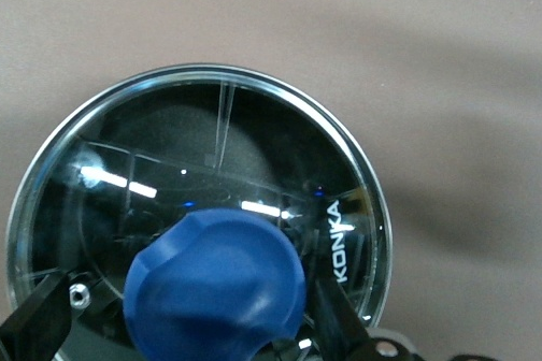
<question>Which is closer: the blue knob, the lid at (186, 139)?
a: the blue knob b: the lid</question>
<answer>a</answer>
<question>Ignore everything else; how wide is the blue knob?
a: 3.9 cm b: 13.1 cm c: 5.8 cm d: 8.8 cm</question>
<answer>c</answer>
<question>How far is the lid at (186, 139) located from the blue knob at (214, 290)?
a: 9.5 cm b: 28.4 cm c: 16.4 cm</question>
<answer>a</answer>
